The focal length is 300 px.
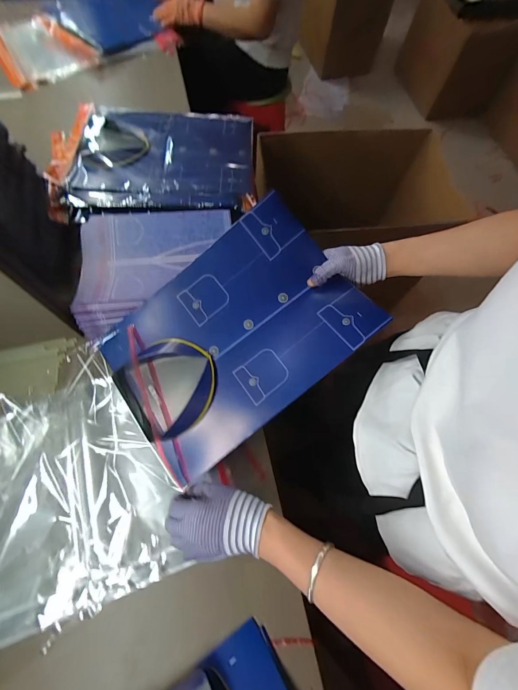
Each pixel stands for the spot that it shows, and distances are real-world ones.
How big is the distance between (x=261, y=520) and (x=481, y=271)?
42.7 cm

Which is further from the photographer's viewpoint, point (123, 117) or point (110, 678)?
point (123, 117)

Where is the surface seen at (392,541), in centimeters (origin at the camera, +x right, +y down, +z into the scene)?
(15.8, 23.2, 36.0)

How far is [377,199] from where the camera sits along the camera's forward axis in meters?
1.234

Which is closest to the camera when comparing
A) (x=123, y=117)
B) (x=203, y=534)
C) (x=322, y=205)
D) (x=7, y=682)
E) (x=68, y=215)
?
(x=203, y=534)

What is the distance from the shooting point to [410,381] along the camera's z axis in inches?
14.12

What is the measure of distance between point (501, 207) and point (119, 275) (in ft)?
7.965

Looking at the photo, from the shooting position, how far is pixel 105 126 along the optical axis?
74.6 cm

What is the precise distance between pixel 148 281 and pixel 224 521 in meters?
0.438

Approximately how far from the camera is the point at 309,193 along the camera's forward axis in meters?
1.160

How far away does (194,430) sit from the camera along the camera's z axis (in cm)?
45.0

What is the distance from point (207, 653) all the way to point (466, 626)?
34.4 cm

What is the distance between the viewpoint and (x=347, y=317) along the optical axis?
435 mm

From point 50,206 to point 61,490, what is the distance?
556 millimetres

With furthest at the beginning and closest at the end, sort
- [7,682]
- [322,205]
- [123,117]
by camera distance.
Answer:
[322,205]
[123,117]
[7,682]

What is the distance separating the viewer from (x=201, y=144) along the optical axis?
720mm

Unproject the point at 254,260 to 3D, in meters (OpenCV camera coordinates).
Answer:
(-0.006, -0.136, 0.484)

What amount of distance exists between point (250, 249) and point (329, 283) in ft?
0.447

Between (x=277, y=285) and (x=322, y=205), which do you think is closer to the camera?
(x=277, y=285)

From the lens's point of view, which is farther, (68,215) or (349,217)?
(349,217)

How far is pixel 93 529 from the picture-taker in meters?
0.455

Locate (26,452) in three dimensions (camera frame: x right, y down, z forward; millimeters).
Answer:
(-381, 176, 497)

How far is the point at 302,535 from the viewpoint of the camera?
351 millimetres
